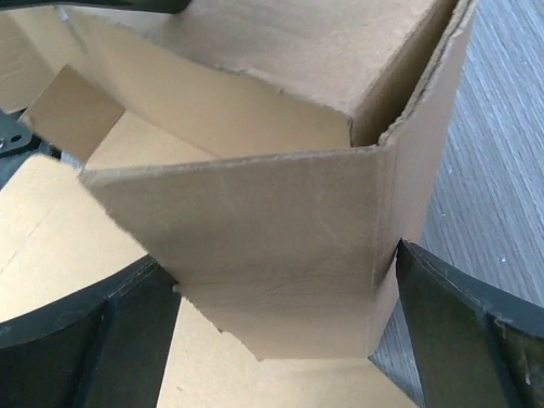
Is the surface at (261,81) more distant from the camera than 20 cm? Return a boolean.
false
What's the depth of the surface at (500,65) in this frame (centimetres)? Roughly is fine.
about 27 cm
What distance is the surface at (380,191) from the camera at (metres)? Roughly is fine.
about 0.08 m
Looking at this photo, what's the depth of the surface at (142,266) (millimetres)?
about 121 mm
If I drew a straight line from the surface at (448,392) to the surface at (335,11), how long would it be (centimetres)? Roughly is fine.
about 9 cm
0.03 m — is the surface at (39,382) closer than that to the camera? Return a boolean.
false
